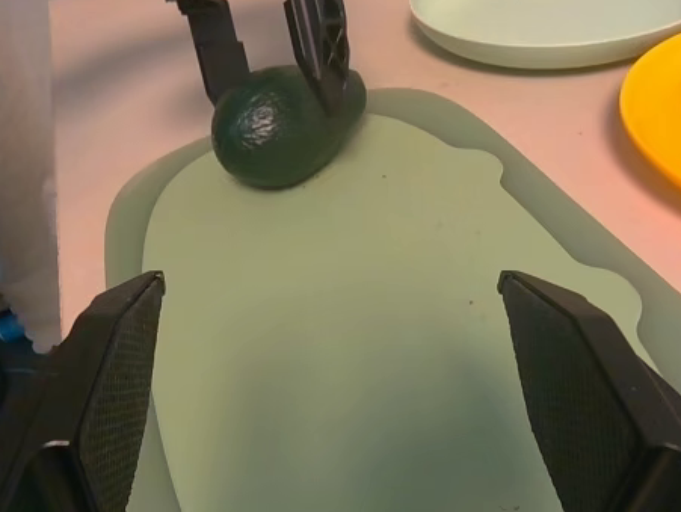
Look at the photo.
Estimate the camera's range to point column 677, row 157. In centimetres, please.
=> Roughly 28.3 cm.
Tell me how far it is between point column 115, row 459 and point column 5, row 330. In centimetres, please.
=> Roughly 125.5 cm.
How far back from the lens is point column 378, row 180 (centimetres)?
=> Roughly 32.0 cm.
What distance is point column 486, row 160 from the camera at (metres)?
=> Roughly 0.321 m.
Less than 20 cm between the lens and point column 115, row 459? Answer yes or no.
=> Yes.
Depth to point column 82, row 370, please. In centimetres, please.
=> Roughly 8.9 cm.
